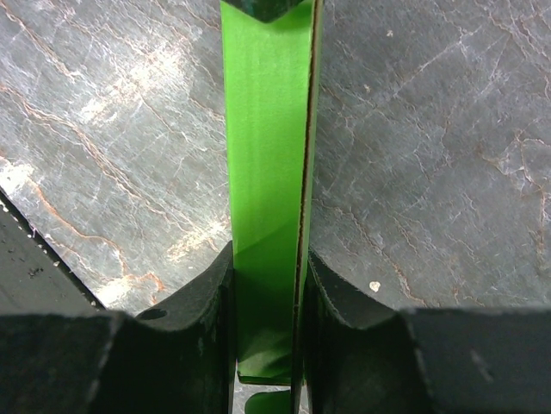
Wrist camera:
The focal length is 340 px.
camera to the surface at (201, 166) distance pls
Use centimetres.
18.0
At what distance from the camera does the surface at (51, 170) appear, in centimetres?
18.2
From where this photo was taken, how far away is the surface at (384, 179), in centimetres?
18.1
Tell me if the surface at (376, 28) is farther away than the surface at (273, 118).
yep
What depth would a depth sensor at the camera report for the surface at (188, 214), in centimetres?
18.9
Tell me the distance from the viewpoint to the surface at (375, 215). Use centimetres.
18.7
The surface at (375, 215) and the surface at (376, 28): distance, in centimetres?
9.4
